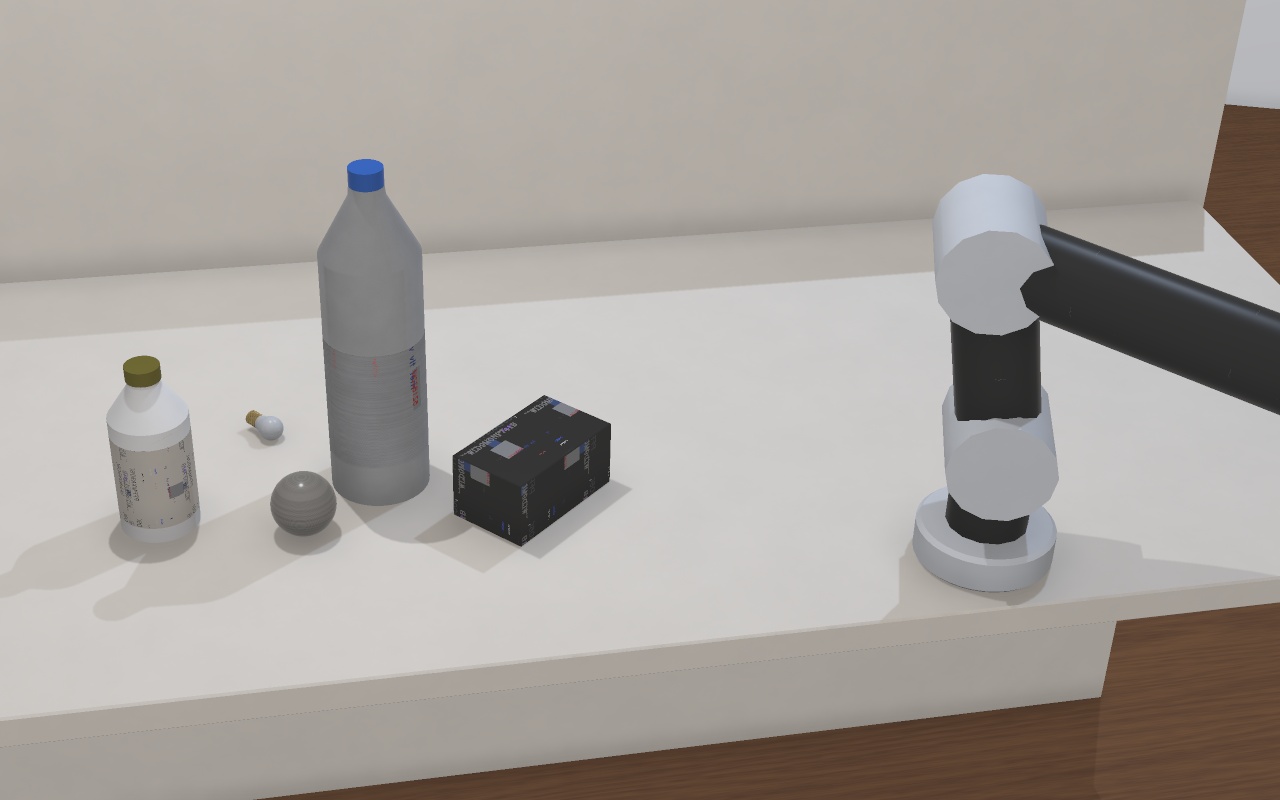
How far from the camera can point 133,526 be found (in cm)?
164.9

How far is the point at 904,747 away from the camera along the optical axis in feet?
8.533

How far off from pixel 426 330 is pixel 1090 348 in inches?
26.92

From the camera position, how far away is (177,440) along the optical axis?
1614 millimetres

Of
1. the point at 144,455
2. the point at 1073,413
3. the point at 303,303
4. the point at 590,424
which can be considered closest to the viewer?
the point at 144,455

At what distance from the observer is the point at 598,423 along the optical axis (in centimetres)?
171.6

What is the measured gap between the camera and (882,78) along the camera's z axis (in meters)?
2.110

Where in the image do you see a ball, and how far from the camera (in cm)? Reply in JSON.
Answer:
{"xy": [303, 503], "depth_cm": 163.2}

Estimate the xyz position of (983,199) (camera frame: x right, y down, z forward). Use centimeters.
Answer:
(26.9, -15.7, 150.5)

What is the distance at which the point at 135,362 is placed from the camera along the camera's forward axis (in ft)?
5.248

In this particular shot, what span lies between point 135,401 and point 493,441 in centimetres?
30.6

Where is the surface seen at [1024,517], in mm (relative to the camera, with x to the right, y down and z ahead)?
(326, 100, 1630)

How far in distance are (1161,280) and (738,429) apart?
0.504m

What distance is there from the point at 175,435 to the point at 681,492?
45.0 cm

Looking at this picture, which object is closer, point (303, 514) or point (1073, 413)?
point (303, 514)

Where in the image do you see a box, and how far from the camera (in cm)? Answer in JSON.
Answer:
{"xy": [531, 469], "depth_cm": 165.2}

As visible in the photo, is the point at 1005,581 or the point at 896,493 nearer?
the point at 1005,581

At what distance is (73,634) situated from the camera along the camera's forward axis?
1547mm

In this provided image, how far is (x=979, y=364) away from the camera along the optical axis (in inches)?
60.69
